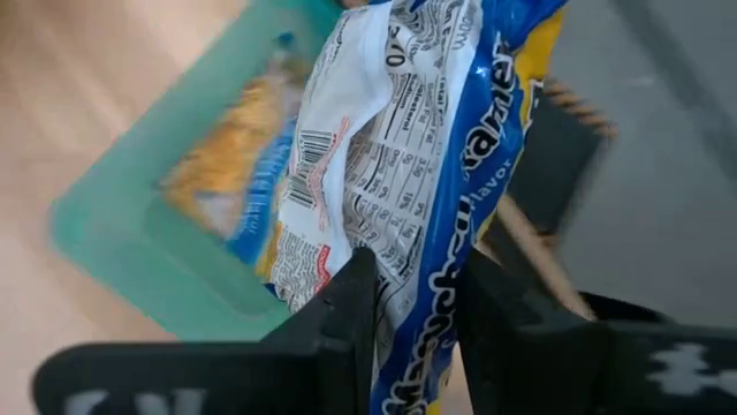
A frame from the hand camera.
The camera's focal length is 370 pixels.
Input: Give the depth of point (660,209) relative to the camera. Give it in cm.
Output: 121.3
